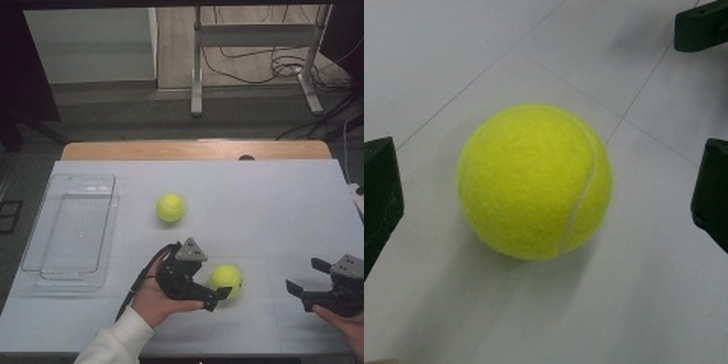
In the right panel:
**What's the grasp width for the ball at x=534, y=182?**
Probably around 62 mm.

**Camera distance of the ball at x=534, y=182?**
116 mm or so.

